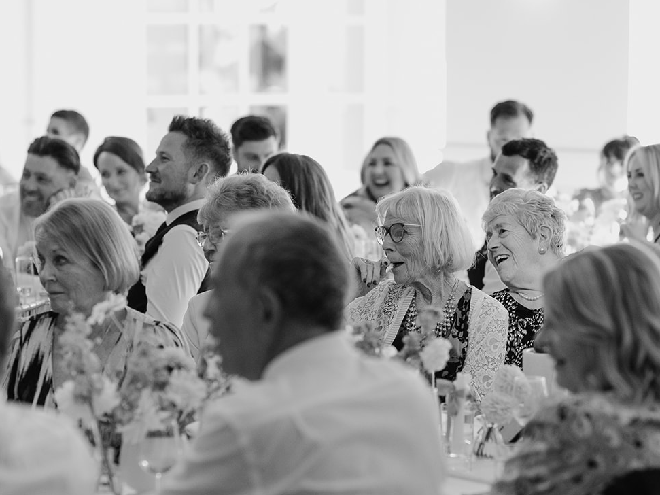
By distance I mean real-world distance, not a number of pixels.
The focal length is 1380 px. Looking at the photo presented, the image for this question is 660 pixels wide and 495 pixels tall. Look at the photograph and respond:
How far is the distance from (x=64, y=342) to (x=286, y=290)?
0.86 m

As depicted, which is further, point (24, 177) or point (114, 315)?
point (24, 177)

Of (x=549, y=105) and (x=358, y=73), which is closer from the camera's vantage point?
(x=549, y=105)

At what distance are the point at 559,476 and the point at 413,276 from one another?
82.4 inches

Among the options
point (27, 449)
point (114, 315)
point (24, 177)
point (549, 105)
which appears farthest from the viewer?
point (549, 105)

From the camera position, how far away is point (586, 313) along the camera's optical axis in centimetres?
236

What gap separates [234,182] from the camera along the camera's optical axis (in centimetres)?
462

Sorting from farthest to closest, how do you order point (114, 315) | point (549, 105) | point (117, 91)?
1. point (117, 91)
2. point (549, 105)
3. point (114, 315)

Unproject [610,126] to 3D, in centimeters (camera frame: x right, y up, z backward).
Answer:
(199, 86, -973)

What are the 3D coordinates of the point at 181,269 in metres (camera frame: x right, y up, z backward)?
(-0.55, -0.08, -5.11)

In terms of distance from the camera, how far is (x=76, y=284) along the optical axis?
3833 millimetres

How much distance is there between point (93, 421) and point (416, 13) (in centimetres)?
1033

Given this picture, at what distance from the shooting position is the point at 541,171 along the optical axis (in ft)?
22.7

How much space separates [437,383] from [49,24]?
9.37 meters

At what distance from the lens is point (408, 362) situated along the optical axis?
136 inches

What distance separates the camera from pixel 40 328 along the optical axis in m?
3.86

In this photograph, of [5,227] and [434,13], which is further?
[434,13]

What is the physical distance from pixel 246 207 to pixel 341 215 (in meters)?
0.99

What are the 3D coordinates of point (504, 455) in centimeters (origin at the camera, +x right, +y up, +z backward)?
(42, -51, -334)

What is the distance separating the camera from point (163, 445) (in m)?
2.93

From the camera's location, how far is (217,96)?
497 inches

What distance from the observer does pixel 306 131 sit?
1288cm

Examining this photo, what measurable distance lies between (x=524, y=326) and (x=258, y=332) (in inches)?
94.6
